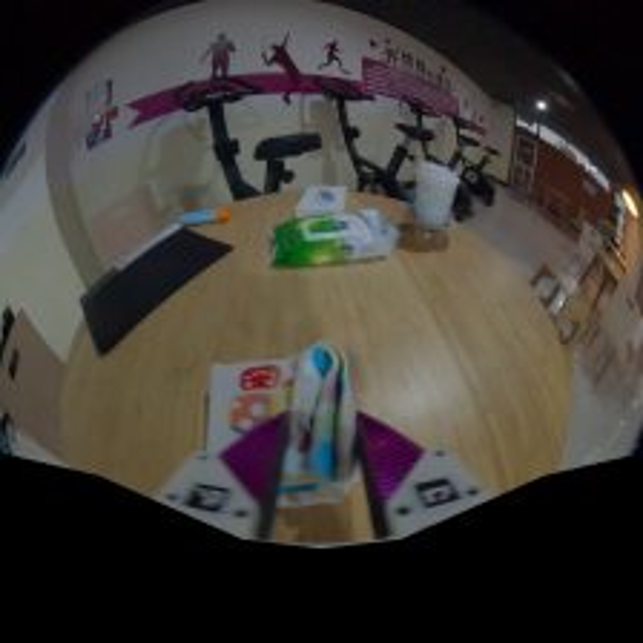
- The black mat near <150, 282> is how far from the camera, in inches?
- roughly 15.0 inches
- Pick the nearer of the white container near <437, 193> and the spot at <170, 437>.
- the spot at <170, 437>
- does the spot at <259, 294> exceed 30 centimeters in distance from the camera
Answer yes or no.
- yes
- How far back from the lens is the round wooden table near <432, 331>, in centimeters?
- roughly 30.2 centimeters
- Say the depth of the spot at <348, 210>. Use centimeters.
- roughly 55.2 centimeters
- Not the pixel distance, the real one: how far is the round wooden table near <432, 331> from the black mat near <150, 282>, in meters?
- roughly 0.471 meters
